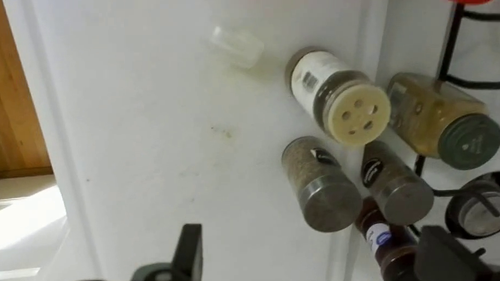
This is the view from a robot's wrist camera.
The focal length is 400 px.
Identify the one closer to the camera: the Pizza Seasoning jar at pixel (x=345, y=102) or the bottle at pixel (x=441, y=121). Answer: the Pizza Seasoning jar
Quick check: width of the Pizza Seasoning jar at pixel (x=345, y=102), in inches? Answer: approx. 1.6 in
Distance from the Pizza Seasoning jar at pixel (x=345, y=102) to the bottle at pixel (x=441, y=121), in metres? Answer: approx. 0.113 m
